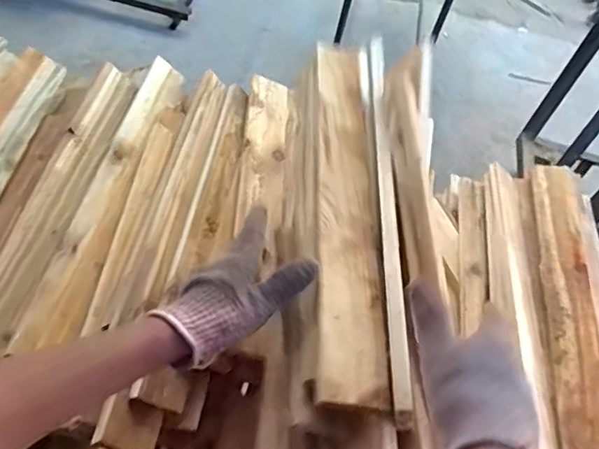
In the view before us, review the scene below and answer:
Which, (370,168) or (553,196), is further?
(553,196)

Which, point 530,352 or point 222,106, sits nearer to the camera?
point 530,352

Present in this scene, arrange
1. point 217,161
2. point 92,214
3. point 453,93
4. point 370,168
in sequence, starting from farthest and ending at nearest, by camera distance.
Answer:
point 453,93 → point 217,161 → point 92,214 → point 370,168

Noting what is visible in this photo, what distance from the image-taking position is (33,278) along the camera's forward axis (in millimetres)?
611

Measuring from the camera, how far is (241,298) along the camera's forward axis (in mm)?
467

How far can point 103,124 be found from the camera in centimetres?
77.5

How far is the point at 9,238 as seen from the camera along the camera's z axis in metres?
0.632

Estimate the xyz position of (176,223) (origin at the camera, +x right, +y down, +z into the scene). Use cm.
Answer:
(-15.8, -0.1, 68.1)

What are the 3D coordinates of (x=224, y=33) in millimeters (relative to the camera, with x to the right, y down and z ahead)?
(-359, -918, 2550)

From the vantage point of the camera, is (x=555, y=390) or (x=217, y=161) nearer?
(x=555, y=390)

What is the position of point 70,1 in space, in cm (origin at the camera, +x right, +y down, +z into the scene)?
(-102.3, -99.5, 236.4)

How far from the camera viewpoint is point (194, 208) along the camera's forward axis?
700 mm

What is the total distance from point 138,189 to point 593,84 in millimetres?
2091

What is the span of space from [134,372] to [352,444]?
0.660ft

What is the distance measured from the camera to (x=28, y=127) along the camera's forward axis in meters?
0.731

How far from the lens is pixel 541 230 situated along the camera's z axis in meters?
0.822

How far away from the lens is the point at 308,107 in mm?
705

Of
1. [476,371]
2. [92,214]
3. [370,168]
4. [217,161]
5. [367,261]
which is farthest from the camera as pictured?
[217,161]

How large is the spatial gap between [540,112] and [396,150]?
1.796 metres

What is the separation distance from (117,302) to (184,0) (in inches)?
88.80

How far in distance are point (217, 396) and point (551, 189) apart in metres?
0.623

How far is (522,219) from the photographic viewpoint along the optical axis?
0.840 m

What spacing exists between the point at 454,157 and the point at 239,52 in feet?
3.794
